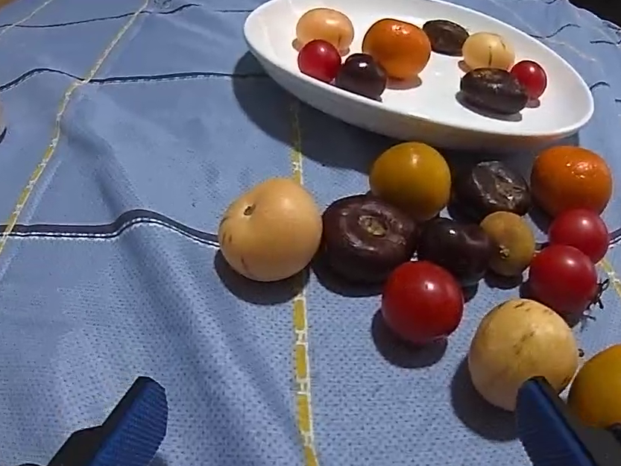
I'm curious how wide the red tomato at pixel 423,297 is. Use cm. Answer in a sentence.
I'd say 2.9 centimetres.
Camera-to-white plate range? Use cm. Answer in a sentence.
The camera is 21.3 centimetres from the white plate.
